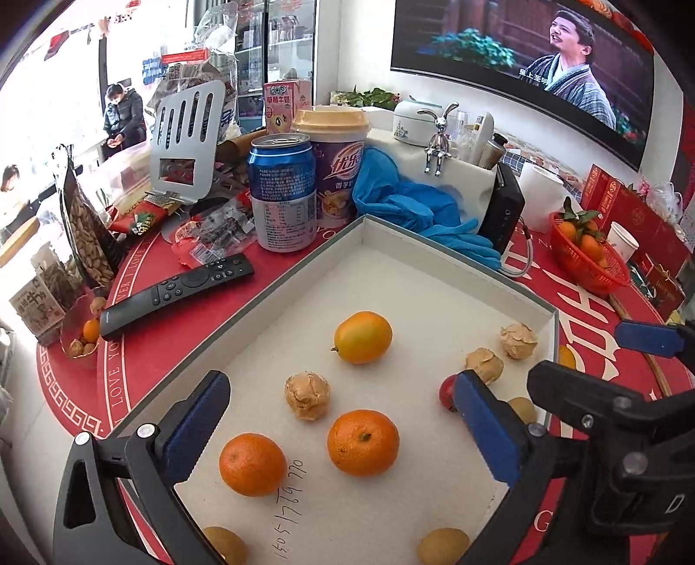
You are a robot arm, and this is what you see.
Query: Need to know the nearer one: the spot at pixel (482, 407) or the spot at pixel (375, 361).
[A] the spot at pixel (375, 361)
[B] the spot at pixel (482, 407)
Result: B
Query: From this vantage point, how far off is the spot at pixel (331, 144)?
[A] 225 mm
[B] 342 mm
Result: A
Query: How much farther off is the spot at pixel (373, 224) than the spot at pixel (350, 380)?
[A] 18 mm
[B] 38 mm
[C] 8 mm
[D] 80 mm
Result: D
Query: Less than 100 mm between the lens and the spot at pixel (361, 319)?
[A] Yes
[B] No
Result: B
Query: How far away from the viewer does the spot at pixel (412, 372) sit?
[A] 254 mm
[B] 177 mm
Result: B
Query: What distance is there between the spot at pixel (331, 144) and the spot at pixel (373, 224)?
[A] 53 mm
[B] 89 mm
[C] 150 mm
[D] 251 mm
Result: B
